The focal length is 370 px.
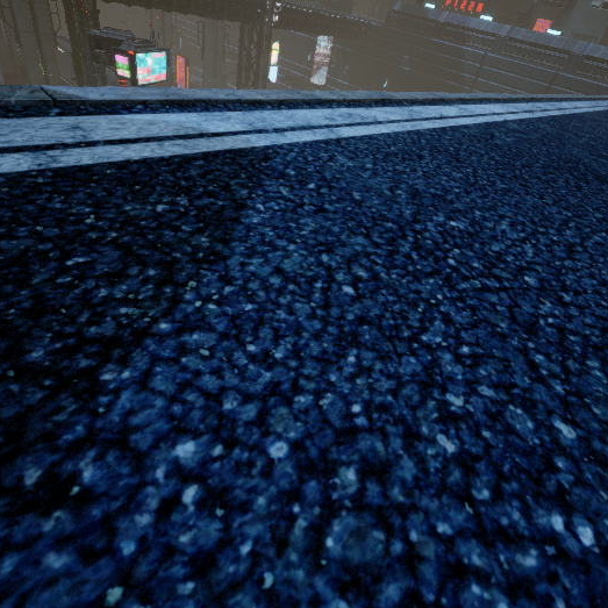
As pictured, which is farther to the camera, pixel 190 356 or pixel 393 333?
pixel 393 333

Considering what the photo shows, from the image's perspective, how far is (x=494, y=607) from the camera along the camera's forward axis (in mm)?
655

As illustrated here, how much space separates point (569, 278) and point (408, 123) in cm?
230

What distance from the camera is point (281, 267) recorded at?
4.15 feet

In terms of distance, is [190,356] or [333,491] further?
[190,356]

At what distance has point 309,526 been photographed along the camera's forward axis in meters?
0.70

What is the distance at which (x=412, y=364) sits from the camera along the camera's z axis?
104 cm

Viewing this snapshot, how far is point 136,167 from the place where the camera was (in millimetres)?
1630

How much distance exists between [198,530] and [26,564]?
0.25 m

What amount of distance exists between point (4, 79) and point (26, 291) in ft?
166

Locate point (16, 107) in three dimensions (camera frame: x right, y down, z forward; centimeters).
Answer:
(-152, -105, 194)

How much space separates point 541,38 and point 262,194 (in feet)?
124

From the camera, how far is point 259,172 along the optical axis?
184 cm

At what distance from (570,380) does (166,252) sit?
4.27 feet

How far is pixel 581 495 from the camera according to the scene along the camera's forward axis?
0.83 m

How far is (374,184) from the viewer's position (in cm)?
200

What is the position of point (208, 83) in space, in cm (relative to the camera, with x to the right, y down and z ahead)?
(-1021, -2387, 3871)

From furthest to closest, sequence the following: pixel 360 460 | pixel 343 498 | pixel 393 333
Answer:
pixel 393 333, pixel 360 460, pixel 343 498

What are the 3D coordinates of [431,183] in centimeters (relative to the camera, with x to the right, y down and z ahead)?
(78, -74, 218)

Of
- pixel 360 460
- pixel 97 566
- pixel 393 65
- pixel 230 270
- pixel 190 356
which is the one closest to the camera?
pixel 97 566

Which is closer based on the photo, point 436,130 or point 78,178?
point 78,178

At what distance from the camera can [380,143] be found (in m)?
2.62

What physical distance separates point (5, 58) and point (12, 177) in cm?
4947
